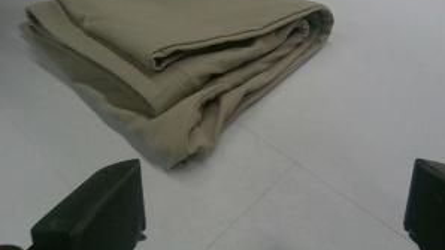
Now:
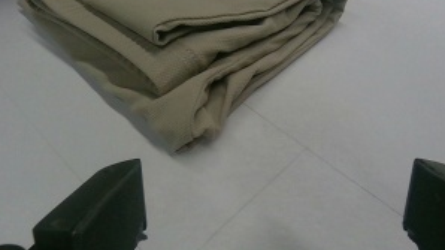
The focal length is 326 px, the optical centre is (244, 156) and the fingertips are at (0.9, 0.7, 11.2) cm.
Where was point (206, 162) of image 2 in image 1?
[200, 178]
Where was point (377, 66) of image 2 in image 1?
[363, 83]
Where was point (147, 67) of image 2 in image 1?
[144, 89]
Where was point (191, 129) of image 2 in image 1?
[186, 147]
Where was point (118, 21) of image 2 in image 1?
[117, 46]
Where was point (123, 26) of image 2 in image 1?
[121, 50]
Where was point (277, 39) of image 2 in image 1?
[266, 60]
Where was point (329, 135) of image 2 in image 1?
[317, 150]
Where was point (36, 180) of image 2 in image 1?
[34, 195]
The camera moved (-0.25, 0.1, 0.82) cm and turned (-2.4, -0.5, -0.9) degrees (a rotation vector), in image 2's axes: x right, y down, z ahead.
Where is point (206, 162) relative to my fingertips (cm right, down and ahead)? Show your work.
In image 1: (200, 178)
Lens distortion: small
Corrected for the turn = (200, 178) rotated by (2.4, 0.5, 0.9) degrees = (203, 164)
Shift in x = 203 - 206 = -3 px, too small to triangulate
Depth by eye ≈ 16.7 cm
Right of the camera = (x - centre x) * depth / focal length = (206 - 244) * 16.7 / 326 = -1.9 cm
Down from the camera = (y - centre y) * depth / focal length = (162 - 156) * 16.7 / 326 = 0.3 cm
From the fingertips = (right, down, depth) - fingertips = (-1.9, 0.3, 16.7) - (0.9, 0.7, 11.2) = (-2.8, -0.4, 5.5) cm
Between the fingers? no
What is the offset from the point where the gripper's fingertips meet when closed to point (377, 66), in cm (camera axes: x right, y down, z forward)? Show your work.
In image 1: (363, 83)
Lens distortion: small
Corrected for the turn = (363, 83) rotated by (2.4, 0.5, 0.9) degrees = (369, 70)
Shift in x = 369 - 377 = -8 px, too small to triangulate
Depth by eye ≈ 20.8 cm
Right of the camera = (x - centre x) * depth / focal length = (377 - 244) * 20.8 / 326 = 8.5 cm
Down from the camera = (y - centre y) * depth / focal length = (66 - 156) * 20.8 / 326 = -5.7 cm
From the fingertips = (right, down, depth) - fingertips = (8.5, -5.7, 20.8) - (0.9, 0.7, 11.2) = (7.6, -6.4, 9.6) cm
Between the fingers? no
